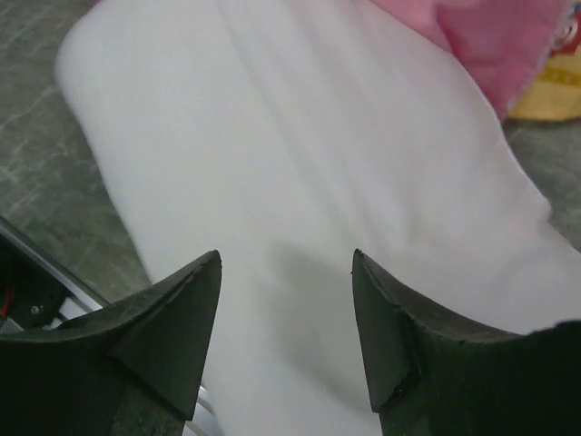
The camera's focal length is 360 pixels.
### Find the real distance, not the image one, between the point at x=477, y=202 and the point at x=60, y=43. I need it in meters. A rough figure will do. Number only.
0.55

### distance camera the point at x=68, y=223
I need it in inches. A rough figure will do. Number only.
18

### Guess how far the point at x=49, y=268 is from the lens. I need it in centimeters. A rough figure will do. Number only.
44

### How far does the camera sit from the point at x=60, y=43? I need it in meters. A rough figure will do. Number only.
0.48

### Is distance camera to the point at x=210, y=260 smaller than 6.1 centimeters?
no

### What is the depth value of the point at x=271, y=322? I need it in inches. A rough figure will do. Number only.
8

